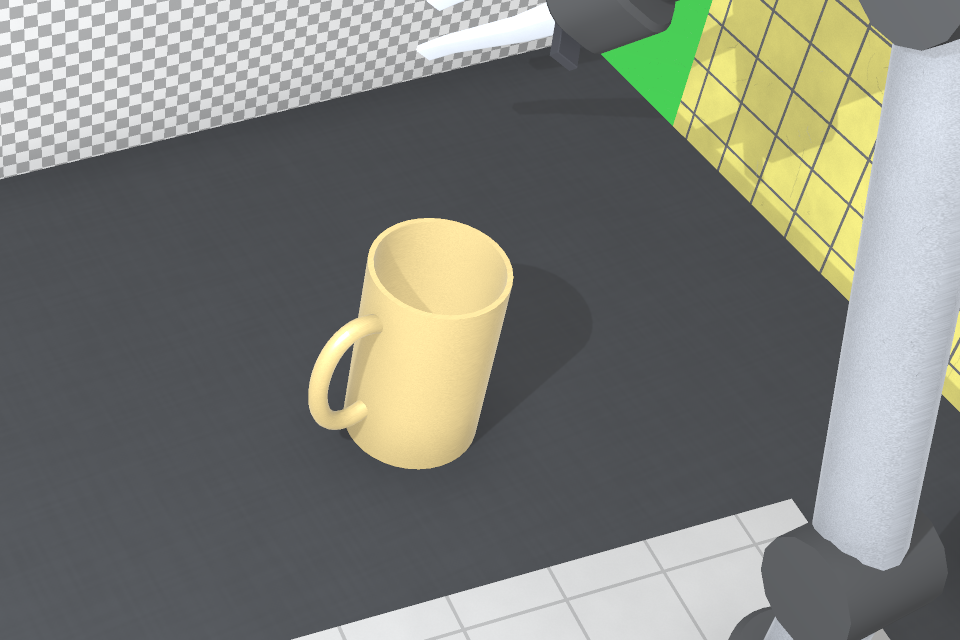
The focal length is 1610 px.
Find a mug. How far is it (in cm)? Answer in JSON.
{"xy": [417, 352], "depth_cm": 80.5}
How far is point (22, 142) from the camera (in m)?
0.964
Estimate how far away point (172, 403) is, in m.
0.872
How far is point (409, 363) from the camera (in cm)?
81.1
